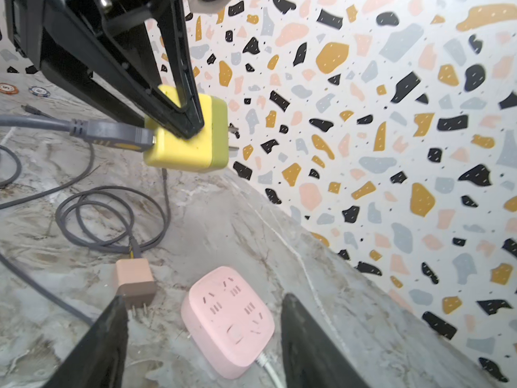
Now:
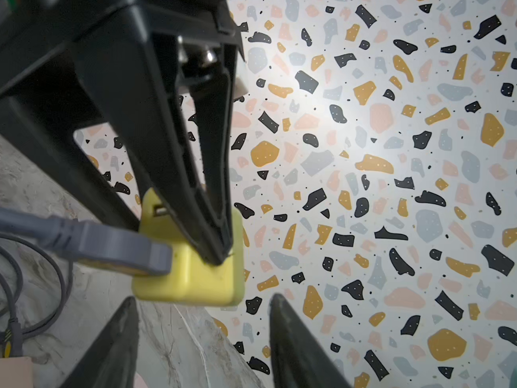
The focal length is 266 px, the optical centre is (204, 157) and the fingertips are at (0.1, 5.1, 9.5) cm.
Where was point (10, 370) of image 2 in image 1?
[134, 265]
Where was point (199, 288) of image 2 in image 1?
[174, 153]
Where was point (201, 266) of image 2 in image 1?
[175, 140]
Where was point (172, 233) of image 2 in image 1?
[152, 122]
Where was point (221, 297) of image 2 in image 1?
[198, 161]
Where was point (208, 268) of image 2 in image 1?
[182, 141]
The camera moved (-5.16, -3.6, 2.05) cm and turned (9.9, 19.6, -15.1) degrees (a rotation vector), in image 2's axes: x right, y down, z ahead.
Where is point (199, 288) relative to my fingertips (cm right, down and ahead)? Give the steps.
Match in image 1: (174, 153)
Lens distortion: small
Without the rotation = (174, 153) rotated by (-9.9, -19.6, 15.1) degrees = (70, 180)
Disparity in x = 70 - 199 = -129 px
Pixels from centre = 70 - 204 = -134 px
Depth = (focal length · move right - pixels from centre · move ahead) / disparity = (266 · (-5.16) - (-134) · 2.05) / (-129) = (-1372.56 - (-274.7)) / (-129) = -1097.86 / (-129) = 8.5 cm
Right of the camera ≈ -0.2 cm
Down from the camera ≈ 3.9 cm
From the fingertips = (right, down, depth) - fingertips = (-0.2, 3.9, 8.5) - (0.1, 5.1, 9.5) = (-0.3, -1.2, -1.0) cm
Would the fingertips close on that exact spot? maybe
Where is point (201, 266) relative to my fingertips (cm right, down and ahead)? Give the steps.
Match in image 1: (175, 140)
Lens distortion: small
Without the rotation = (175, 140) rotated by (-9.9, -19.6, 15.1) degrees = (76, 166)
Disparity in x = 76 - 201 = -125 px
Pixels from centre = 76 - 204 = -128 px
Depth = (focal length · move right - pixels from centre · move ahead) / disparity = (266 · (-5.16) - (-128) · 2.05) / (-125) = (-1372.56 - (-262.4)) / (-125) = -1110.16 / (-125) = 8.9 cm
Right of the camera ≈ -0.1 cm
Down from the camera ≈ 3.4 cm
From the fingertips = (right, down, depth) - fingertips = (-0.1, 3.4, 8.9) - (0.1, 5.1, 9.5) = (-0.2, -1.7, -0.6) cm
Would the fingertips close on that exact spot? maybe
